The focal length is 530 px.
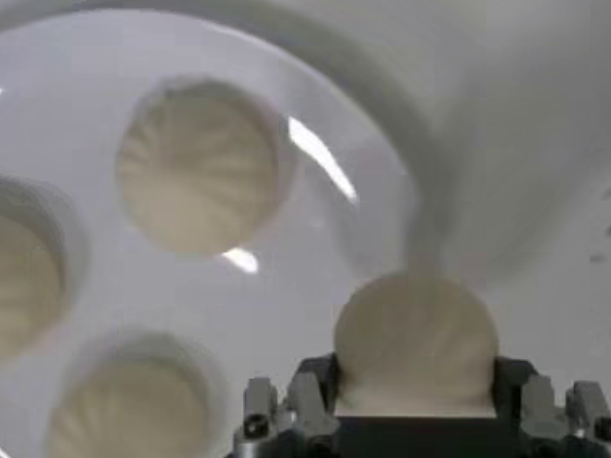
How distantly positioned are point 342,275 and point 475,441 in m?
0.19

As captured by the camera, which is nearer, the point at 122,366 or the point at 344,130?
the point at 344,130

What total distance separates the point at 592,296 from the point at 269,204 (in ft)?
0.73

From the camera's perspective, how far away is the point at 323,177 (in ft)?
1.03

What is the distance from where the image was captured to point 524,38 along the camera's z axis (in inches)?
12.39

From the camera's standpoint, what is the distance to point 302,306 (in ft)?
1.11

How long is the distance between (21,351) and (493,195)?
307 mm

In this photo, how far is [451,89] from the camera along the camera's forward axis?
32.2 centimetres

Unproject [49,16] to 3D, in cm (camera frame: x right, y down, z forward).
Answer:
(-14.3, -12.0, 32.9)

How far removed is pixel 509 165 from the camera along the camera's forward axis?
0.33m

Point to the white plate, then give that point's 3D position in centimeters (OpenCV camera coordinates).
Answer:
(352, 152), at (2.8, -4.4, 30.9)

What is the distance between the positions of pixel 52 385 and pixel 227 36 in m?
0.24

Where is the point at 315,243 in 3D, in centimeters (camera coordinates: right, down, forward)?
(0.7, 0.9, 32.9)

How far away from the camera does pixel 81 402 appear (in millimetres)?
342

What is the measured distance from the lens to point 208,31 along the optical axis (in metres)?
0.30

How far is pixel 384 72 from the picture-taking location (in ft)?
1.06

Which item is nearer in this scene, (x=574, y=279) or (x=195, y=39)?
(x=195, y=39)
